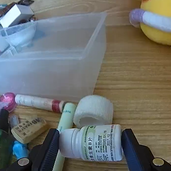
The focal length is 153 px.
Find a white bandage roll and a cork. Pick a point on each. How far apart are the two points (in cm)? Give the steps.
White bandage roll: at (93, 114), depth ≈ 14.0 cm
Cork: at (29, 127), depth ≈ 16.0 cm
Offset in the image plane ≈ 7.3 cm
Depth offset = 16.0 − 14.0 = 2.0 cm
Total distance = √(offset in the image plane² + depth offset²) = √(7.3² + 2.0²) = 7.6 cm
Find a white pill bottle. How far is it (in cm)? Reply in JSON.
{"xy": [92, 142], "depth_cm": 10.6}
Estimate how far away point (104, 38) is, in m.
0.246
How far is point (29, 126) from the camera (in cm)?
16.1
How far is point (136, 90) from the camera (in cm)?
20.2
